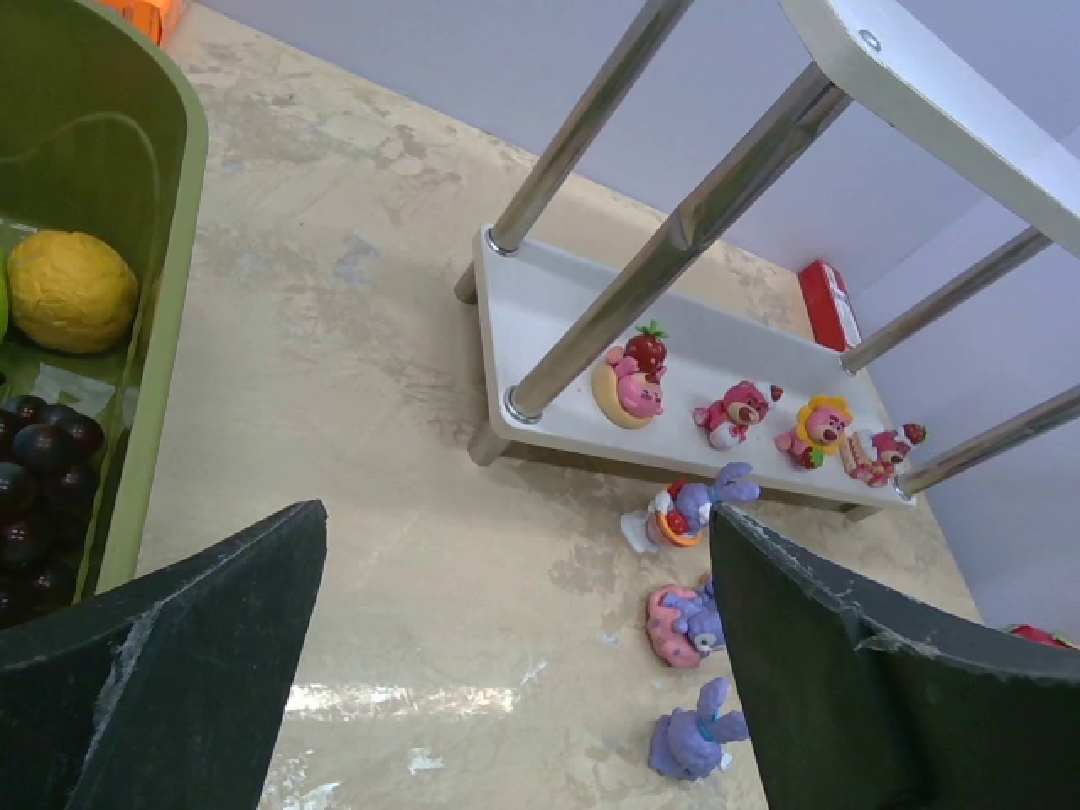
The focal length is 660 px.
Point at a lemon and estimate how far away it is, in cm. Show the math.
Pixel: (73, 287)
Opposite edges: (72, 233), (72, 351)
Span in the image = 351 - 233 = 118 px
Real span ≈ 6.0 cm
Distance = focal length · real span / span in the image = 660 · 6.0 / 118 = 33.6 cm
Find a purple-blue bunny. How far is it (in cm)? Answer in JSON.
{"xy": [687, 738], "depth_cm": 41.0}
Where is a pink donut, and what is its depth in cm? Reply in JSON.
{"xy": [672, 645], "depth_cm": 47.0}
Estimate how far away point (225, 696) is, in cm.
10.1
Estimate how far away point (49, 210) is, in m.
0.364
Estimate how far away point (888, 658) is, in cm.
7.1
